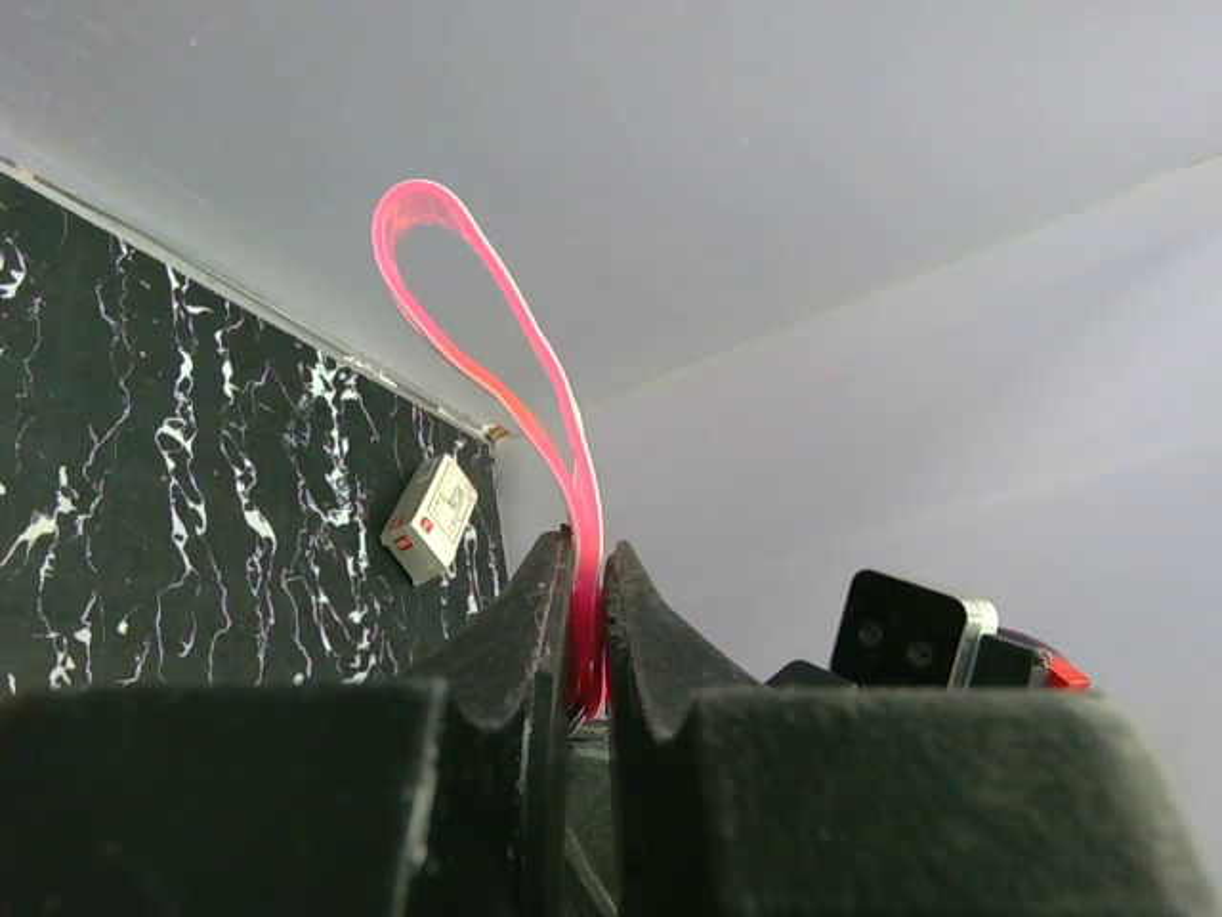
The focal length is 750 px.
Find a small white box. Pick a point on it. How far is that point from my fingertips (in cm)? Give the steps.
Where the fingertips would meet: at (588, 557), depth ≈ 14.9 cm
Small white box: at (426, 526), depth ≈ 62.0 cm
Ahead = object depth - fingertip depth = 62.0 - 14.9 = 47.1 cm
Right of the fingertips ≈ -14.0 cm
Down from the fingertips ≈ 3.4 cm
Straight-line distance = √(ahead² + right² + down²) = √(47.1² + (-14.0)² + 3.4²) = 49.3 cm
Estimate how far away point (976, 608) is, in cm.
23.3
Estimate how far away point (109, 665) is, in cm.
37.9
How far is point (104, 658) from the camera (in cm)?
37.9
